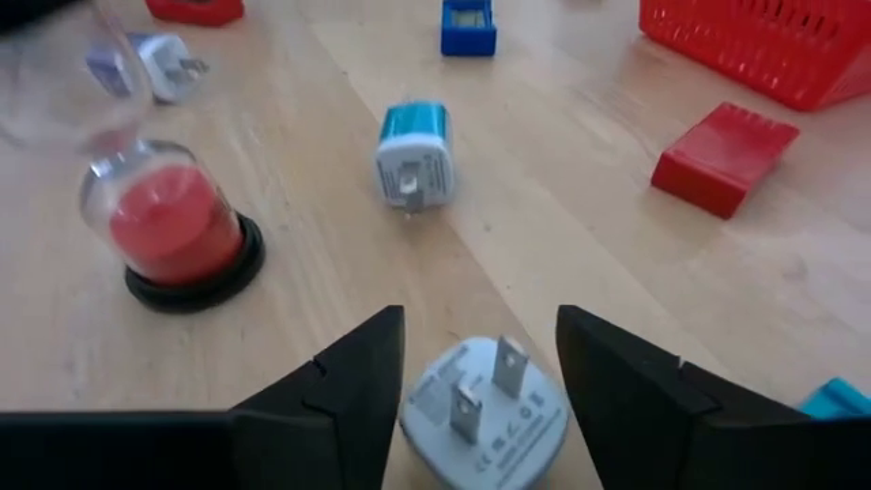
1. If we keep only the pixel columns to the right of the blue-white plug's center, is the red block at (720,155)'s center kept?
yes
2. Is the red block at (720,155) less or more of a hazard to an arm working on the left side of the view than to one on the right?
less
